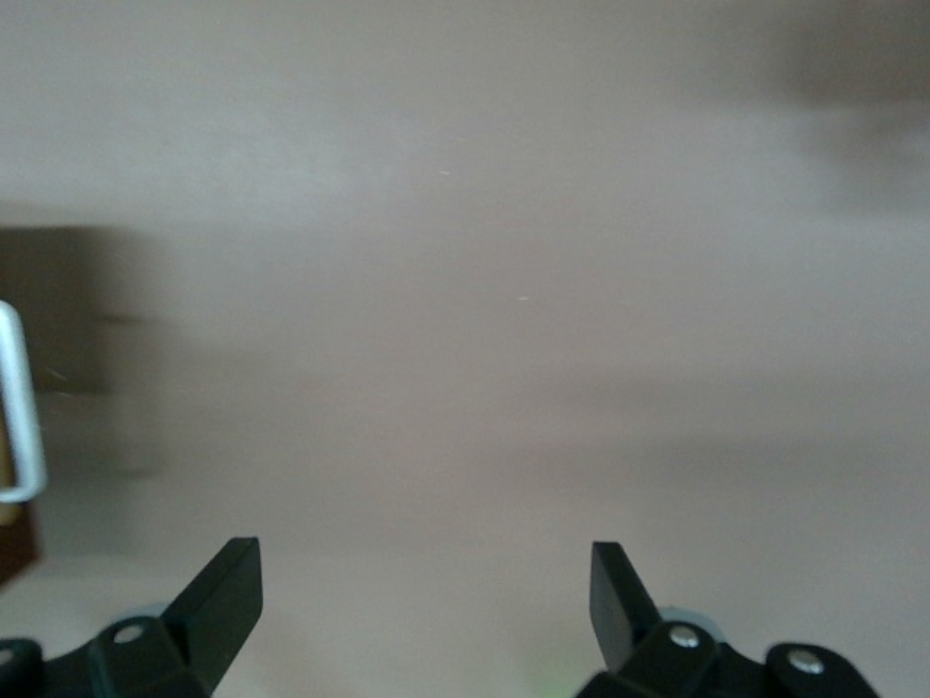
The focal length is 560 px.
Input: Would the gripper have to move left or right to meet the white metal bar handle? Answer in a sentence.
Output: Relative to my fingers, the white metal bar handle is on my left.
Input: Distance from the jaw tips to the white metal bar handle along the approach axis? Answer in a sentence.
Output: Moving straight along its axis, the tool tip reaches the level of the white metal bar handle after 0.283m.
